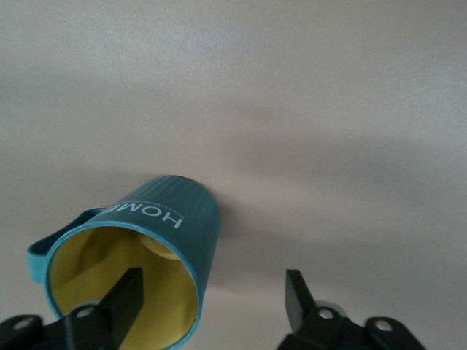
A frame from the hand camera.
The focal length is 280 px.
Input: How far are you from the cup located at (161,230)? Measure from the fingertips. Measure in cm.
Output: 4.9 centimeters
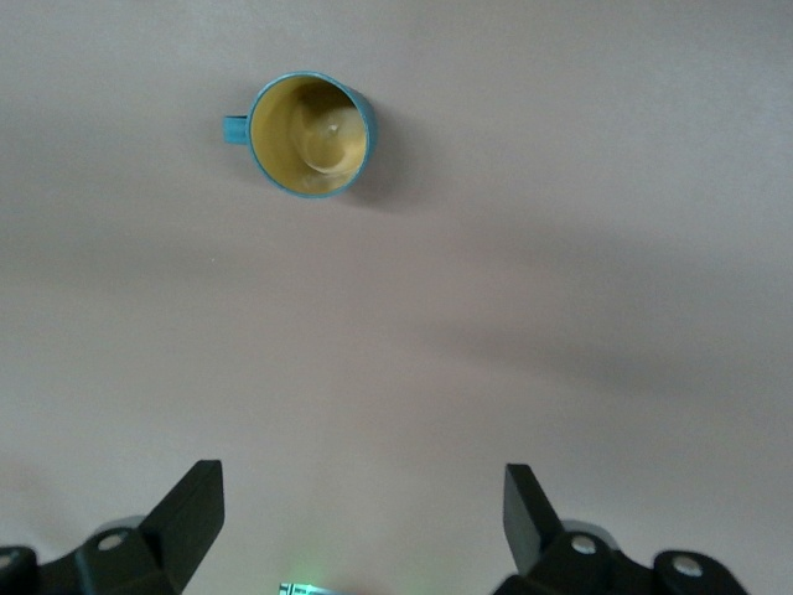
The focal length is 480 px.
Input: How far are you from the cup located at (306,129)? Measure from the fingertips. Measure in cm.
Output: 33.0 centimeters
